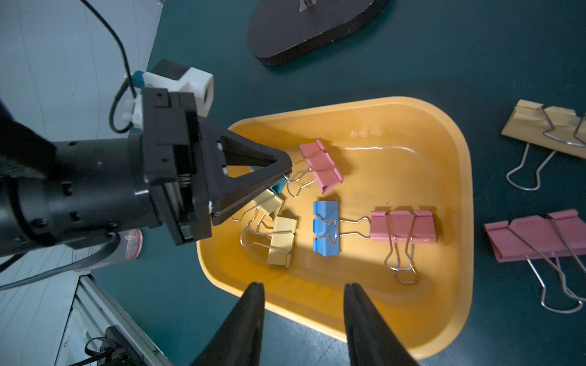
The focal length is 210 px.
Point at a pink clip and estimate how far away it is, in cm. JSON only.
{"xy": [320, 163], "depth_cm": 22.1}
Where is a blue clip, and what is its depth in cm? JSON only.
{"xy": [326, 221], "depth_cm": 21.6}
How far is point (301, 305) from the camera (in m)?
0.173
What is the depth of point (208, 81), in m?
0.185
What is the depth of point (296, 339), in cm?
22.5
